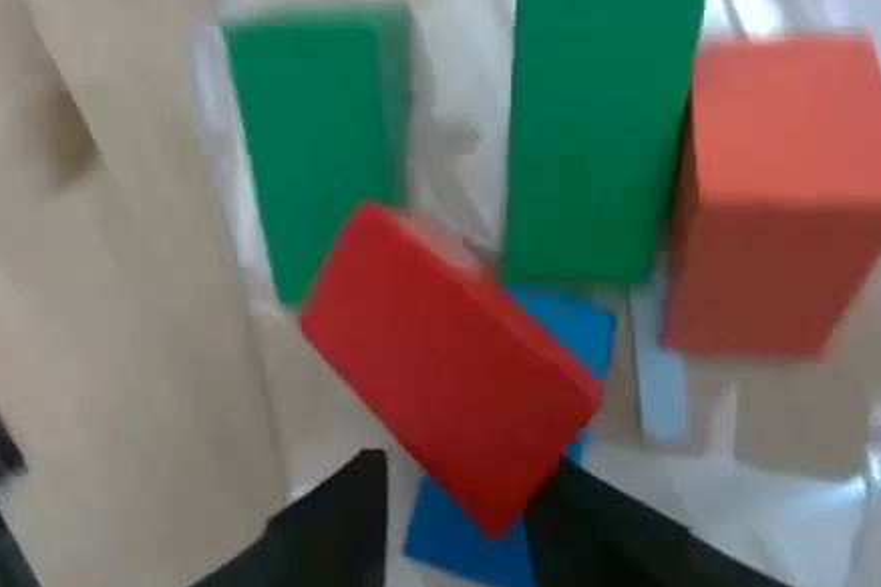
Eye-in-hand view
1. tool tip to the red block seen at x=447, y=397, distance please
18 mm
